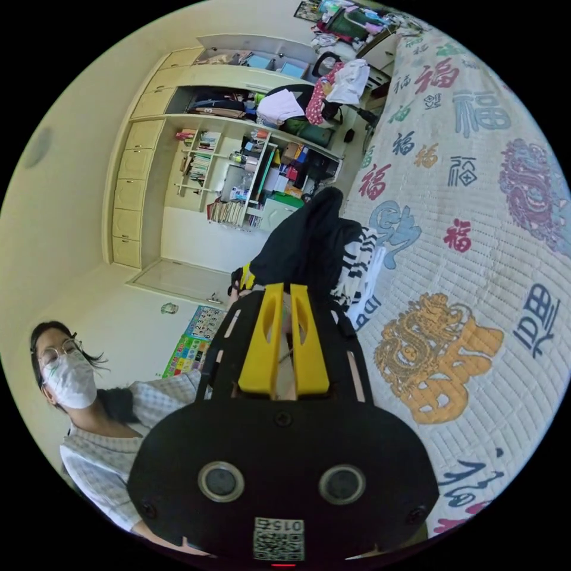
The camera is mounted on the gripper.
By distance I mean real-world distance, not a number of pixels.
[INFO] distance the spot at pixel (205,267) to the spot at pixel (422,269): 8.7 feet
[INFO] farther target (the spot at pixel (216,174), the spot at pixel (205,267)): the spot at pixel (205,267)
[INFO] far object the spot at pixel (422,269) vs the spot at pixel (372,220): the spot at pixel (372,220)
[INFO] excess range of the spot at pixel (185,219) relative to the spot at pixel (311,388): 6.3 feet
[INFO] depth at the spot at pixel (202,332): 4.4 feet
